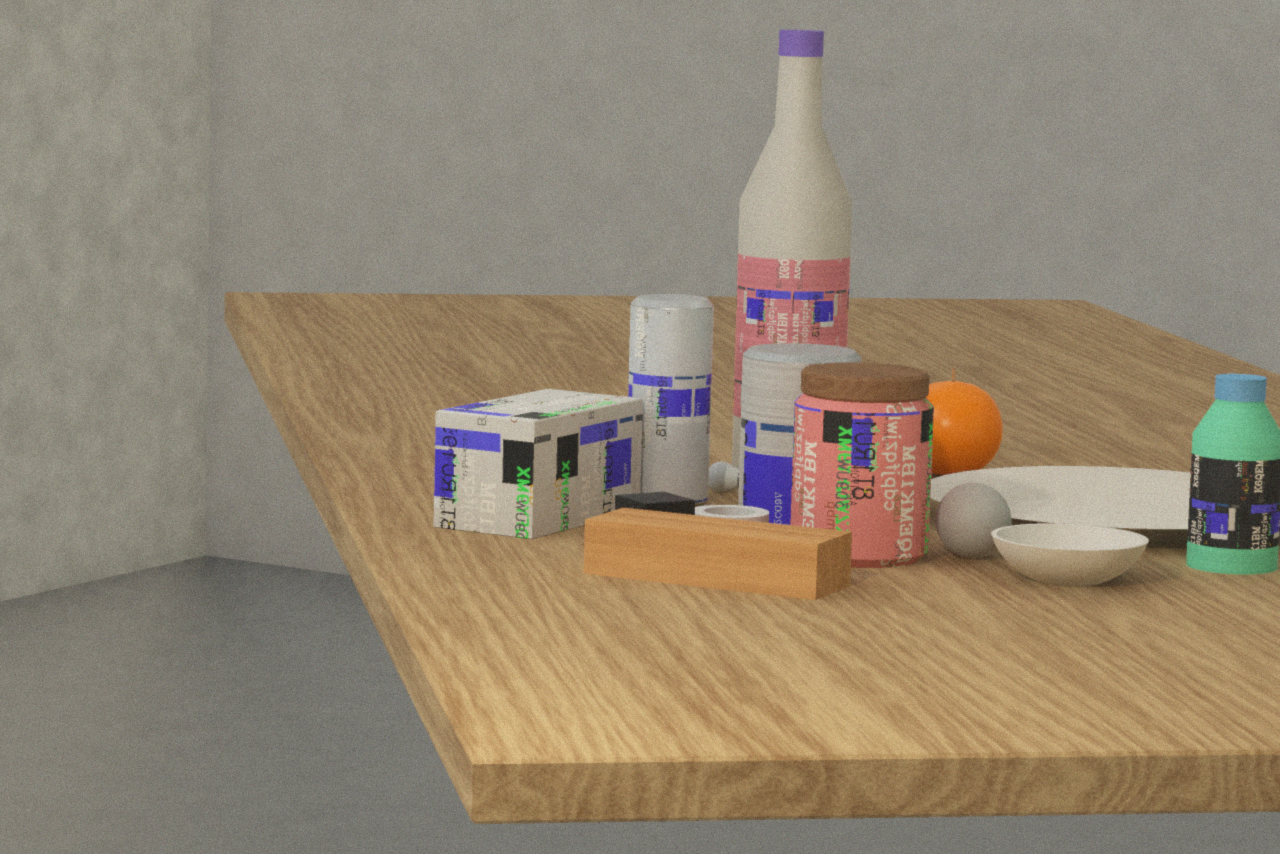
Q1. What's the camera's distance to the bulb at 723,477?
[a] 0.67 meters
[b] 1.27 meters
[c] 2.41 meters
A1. c

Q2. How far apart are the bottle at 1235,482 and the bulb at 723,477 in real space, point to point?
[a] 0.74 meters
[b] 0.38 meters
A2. b

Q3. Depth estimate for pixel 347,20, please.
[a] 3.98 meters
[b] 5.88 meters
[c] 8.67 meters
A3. b

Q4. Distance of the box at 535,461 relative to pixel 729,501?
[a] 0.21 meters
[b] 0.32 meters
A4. a

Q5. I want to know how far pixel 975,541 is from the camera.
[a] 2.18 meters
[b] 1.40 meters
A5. a

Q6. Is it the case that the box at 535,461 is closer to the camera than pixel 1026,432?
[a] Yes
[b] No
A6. a

